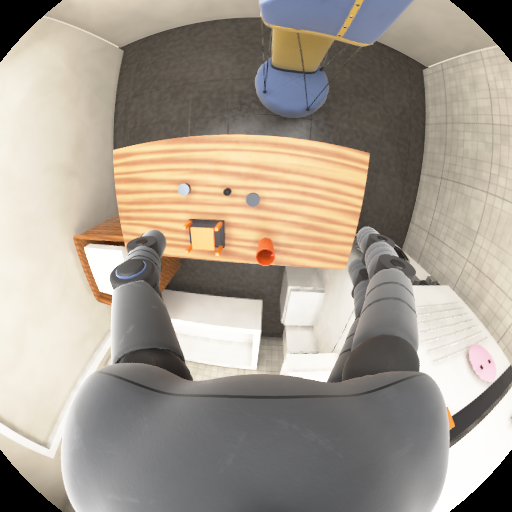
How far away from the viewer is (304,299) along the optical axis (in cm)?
153.2

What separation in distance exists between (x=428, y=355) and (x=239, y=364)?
6.079 feet

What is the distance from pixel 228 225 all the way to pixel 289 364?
83.8cm

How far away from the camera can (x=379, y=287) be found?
0.069 meters

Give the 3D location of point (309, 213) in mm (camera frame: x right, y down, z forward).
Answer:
(238, -189, 826)

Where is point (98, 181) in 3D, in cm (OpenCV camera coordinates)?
(-145.3, -68.7, 127.3)

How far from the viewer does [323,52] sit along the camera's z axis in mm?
598

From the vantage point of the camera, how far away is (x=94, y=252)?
108.2cm

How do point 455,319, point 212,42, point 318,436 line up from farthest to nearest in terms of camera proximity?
point 212,42 → point 455,319 → point 318,436

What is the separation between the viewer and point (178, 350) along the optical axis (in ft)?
0.198

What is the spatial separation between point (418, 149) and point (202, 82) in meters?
2.046

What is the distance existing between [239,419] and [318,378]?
1148 mm

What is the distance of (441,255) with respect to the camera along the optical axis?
43.12 inches

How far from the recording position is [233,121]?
50.13 inches

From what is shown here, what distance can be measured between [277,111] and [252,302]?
1.696 meters

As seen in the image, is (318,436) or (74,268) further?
(74,268)

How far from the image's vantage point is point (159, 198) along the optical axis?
824 mm

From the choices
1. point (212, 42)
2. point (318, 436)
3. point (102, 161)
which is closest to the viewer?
point (318, 436)

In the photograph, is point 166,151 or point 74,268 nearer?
point 166,151

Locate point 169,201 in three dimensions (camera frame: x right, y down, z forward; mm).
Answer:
(-410, -259, 831)

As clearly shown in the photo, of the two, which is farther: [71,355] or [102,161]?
[102,161]

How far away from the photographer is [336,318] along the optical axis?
1.195m

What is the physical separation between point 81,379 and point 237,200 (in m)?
2.001
